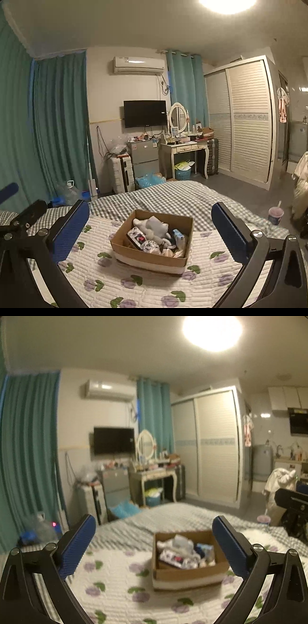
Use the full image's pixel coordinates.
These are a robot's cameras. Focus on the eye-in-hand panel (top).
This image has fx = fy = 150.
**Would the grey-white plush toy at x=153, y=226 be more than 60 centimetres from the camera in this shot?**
Nope.

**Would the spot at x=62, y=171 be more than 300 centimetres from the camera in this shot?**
Nope.

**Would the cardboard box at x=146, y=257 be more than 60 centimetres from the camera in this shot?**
Nope.

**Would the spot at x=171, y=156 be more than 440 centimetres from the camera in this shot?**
Nope.

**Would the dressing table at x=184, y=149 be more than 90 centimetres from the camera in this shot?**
Yep.

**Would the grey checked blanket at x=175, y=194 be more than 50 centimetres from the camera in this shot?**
Yep.

